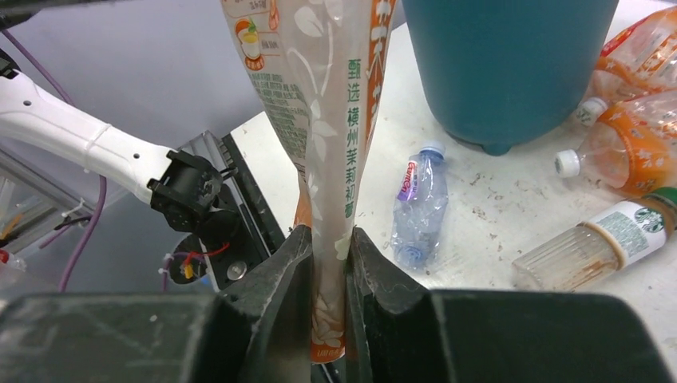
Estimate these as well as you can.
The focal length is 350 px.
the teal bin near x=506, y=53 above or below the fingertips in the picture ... above
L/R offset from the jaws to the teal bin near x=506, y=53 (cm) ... 17.2 to the right
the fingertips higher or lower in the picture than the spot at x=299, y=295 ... higher
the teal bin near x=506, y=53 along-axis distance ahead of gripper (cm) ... 24.0
